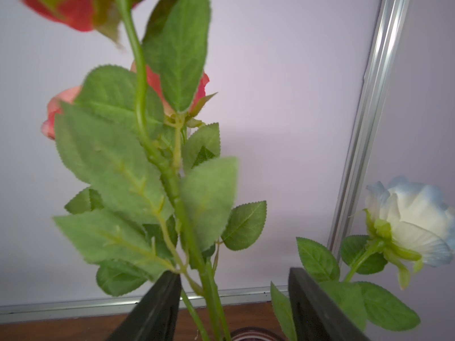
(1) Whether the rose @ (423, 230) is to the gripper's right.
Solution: yes
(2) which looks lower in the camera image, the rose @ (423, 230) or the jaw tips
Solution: the jaw tips
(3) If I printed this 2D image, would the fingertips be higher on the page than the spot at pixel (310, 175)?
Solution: no
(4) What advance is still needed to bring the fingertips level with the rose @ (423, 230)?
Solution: 0.060 meters
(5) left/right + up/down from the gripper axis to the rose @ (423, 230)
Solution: right 0.165 meters, down 0.025 meters
